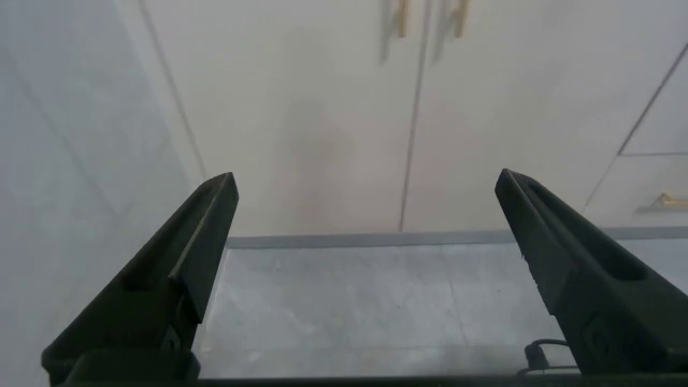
farther target (the point at column 316, row 319, the point at column 41, row 167) ... the point at column 316, row 319
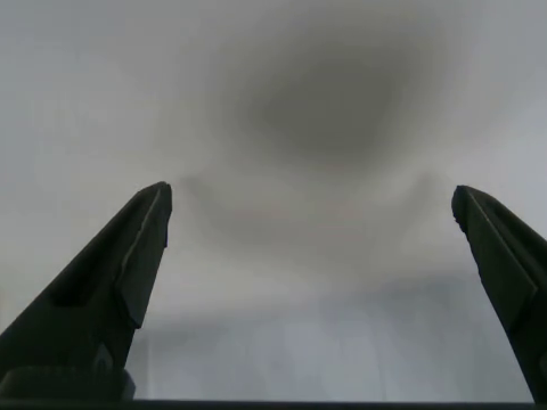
farther target (the point at column 282, row 383, the point at column 491, row 352) ... the point at column 282, row 383
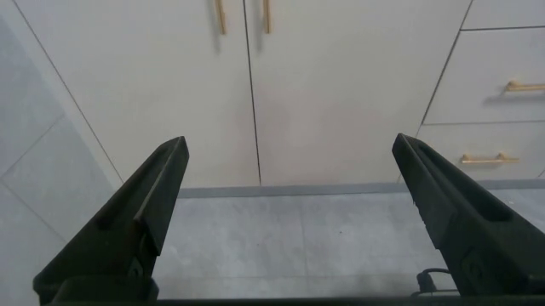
farther target (the point at column 117, row 43, the point at column 178, row 232) ... the point at column 178, row 232
